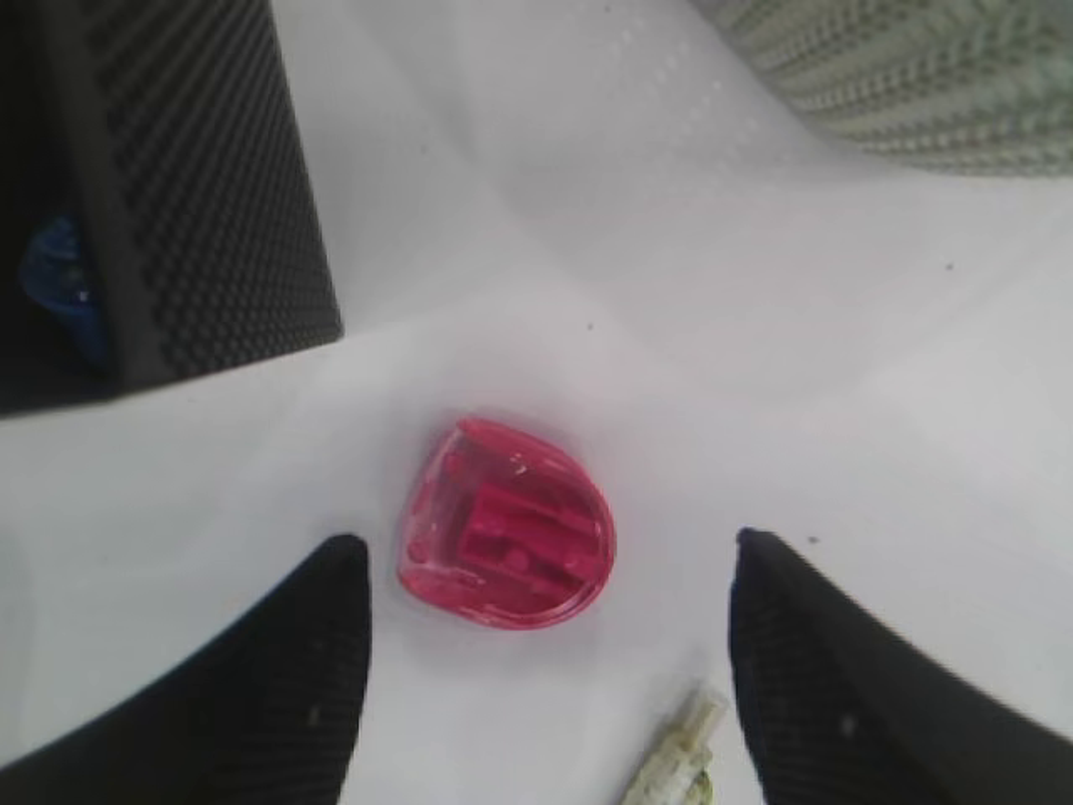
> Before the grasp: does the sharpener at (505,547) fit within a 2cm grip aperture? (yes/no)
no
> Where along the depth axis is the sharpener at (505,547), counting from the camera? [cm]
15.7
